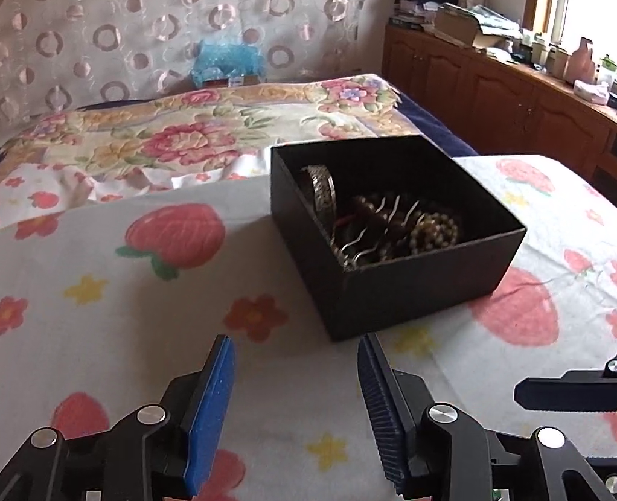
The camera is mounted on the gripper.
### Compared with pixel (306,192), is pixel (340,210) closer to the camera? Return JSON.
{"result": false}

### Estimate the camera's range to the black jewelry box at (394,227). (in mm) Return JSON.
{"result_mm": 241}

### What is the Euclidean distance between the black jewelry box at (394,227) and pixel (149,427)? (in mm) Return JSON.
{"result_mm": 202}

